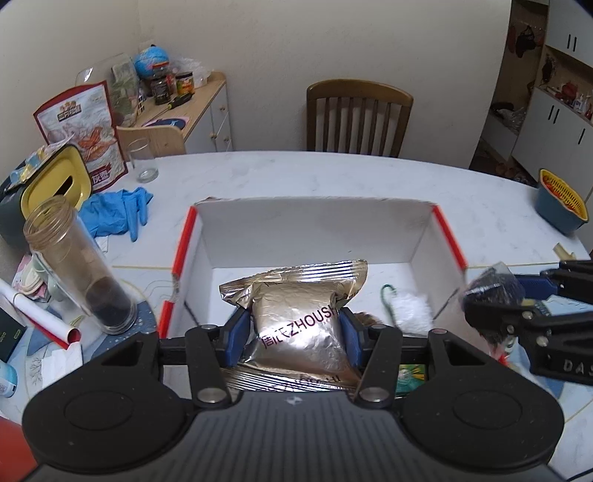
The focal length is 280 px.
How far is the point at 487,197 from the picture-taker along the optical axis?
50.0cm

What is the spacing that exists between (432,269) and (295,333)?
0.797 ft

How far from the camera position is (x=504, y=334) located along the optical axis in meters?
0.13

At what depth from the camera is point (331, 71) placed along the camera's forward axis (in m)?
0.97

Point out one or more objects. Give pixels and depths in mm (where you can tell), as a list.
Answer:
- red snack bag (85, 129): 392 mm
- empty clear jar (77, 267)
- wooden chair (357, 115): 1089 mm
- yellow-lidded tissue box (55, 182)
- drinking glass (142, 159)
- black bag (493, 285): 154 mm

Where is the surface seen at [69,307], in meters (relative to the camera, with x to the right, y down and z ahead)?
(-0.330, 0.089, 0.301)

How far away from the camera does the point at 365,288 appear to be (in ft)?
1.13

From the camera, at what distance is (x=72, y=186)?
387mm

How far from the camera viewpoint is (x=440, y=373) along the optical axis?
0.202 ft

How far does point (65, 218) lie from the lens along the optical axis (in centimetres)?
18.8

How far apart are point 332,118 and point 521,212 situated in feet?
2.79

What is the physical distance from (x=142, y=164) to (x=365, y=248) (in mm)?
443

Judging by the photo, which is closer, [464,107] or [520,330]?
[520,330]

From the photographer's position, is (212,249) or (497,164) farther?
(497,164)

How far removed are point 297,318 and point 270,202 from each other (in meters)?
0.18

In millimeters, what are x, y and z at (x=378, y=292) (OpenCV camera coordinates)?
(109, 58, 339)

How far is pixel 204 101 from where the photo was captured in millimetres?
762

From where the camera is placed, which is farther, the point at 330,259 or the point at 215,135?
the point at 215,135
